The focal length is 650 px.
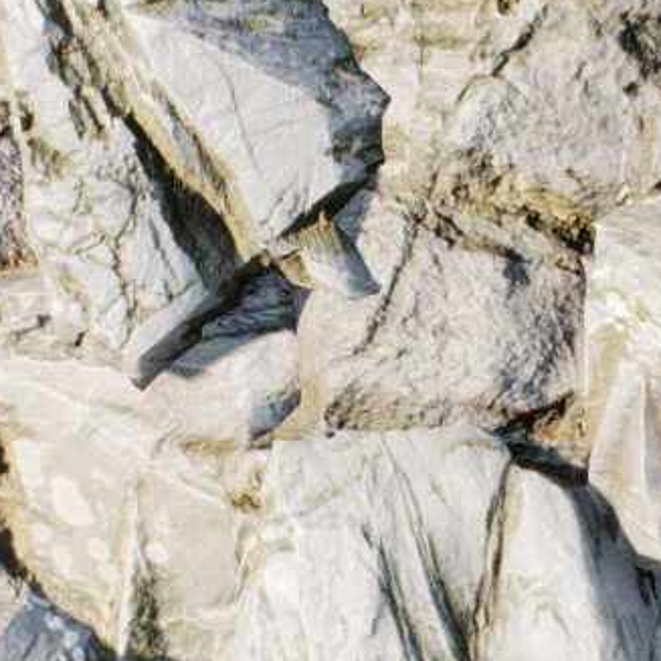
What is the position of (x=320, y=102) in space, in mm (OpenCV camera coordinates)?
(-133, -2642, 7373)

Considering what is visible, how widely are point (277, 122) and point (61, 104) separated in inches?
103

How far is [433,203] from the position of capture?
775cm

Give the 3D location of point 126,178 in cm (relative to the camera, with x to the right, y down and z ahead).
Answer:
(-250, -185, 769)

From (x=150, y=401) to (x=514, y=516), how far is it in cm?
491

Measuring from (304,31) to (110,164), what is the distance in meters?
2.86

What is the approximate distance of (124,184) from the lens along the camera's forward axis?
25.3 feet

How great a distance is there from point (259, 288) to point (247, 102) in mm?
2416

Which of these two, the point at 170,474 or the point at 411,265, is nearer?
the point at 411,265

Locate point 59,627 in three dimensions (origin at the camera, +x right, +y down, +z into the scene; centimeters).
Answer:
(-395, 430, 934)

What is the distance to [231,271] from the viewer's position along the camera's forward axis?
26.6 feet

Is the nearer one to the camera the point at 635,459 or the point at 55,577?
the point at 635,459

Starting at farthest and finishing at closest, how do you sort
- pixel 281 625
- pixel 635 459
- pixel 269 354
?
pixel 269 354, pixel 281 625, pixel 635 459

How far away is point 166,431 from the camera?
29.2ft

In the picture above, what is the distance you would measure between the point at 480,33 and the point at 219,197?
3560 mm

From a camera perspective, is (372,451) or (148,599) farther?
(148,599)

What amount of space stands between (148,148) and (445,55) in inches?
145

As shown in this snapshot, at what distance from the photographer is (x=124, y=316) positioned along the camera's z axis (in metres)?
8.03

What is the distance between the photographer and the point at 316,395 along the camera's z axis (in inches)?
328

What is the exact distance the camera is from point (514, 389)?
783 centimetres

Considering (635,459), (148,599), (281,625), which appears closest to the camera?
(635,459)

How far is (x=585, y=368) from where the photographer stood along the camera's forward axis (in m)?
7.52

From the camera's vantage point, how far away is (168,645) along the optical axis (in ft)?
30.6
